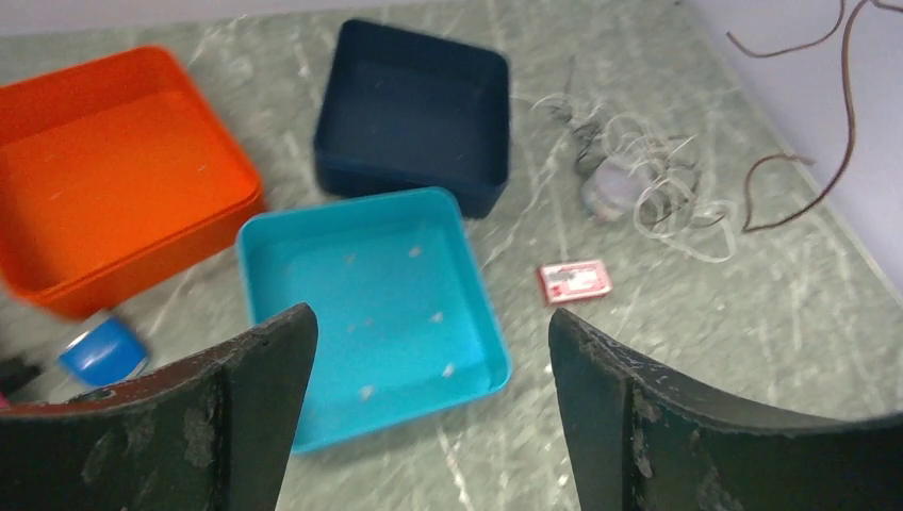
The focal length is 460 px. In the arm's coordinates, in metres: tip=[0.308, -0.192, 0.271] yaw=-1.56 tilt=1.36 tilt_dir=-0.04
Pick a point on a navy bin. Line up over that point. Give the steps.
Navy bin: pixel (415, 114)
Where the gripper would land: (369, 418)
Gap right in the image ~ 0.022 m
Gap up in the image ~ 0.324 m
Image right, in the arm's axes = (cos(yaw), sin(yaw)) = (cos(-1.56), sin(-1.56)) = (0.011, -1.000)
Image up, in the arm's axes = (-sin(yaw), cos(yaw)) = (1.000, 0.011)
Move = gap right * image right + gap up * image up = 0.022 * (0.011, -1.000) + 0.324 * (1.000, 0.011) = (0.324, -0.018) m
Goal = tip + move = (0.308, -0.192) + (0.324, -0.018) = (0.632, -0.210) m
Distance to move = sqrt(0.324**2 + (-0.018)**2) = 0.324 m
Lined up to begin with (within 0.02 m)? 0.324 >= 0.02, so no
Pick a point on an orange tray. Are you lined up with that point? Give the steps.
Orange tray: pixel (133, 191)
Where the gripper would land: (369, 418)
Gap right in the image ~ -0.225 m
Gap up in the image ~ 0.183 m
Image right, in the arm's axes = (cos(yaw), sin(yaw)) = (cos(-1.56), sin(-1.56)) = (0.011, -1.000)
Image up, in the arm's axes = (-sin(yaw), cos(yaw)) = (1.000, 0.011)
Move = gap right * image right + gap up * image up = -0.225 * (0.011, -1.000) + 0.183 * (1.000, 0.011) = (0.181, 0.227) m
Goal = tip + move = (0.308, -0.192) + (0.181, 0.227) = (0.489, 0.035) m
Distance to move = sqrt(0.181**2 + 0.227**2) = 0.290 m
Lined up (within 0.02 m)? 0.290 >= 0.02, so no
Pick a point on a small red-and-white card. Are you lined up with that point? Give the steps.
Small red-and-white card: pixel (575, 281)
Where the gripper would land: (369, 418)
Gap right in the image ~ 0.188 m
Gap up in the image ~ 0.134 m
Image right, in the arm's axes = (cos(yaw), sin(yaw)) = (cos(-1.56), sin(-1.56)) = (0.011, -1.000)
Image up, in the arm's axes = (-sin(yaw), cos(yaw)) = (1.000, 0.011)
Move = gap right * image right + gap up * image up = 0.188 * (0.011, -1.000) + 0.134 * (1.000, 0.011) = (0.136, -0.187) m
Goal = tip + move = (0.308, -0.192) + (0.136, -0.187) = (0.444, -0.379) m
Distance to move = sqrt(0.136**2 + (-0.187)**2) = 0.231 m
Lined up (within 0.02 m)? 0.231 >= 0.02, so no
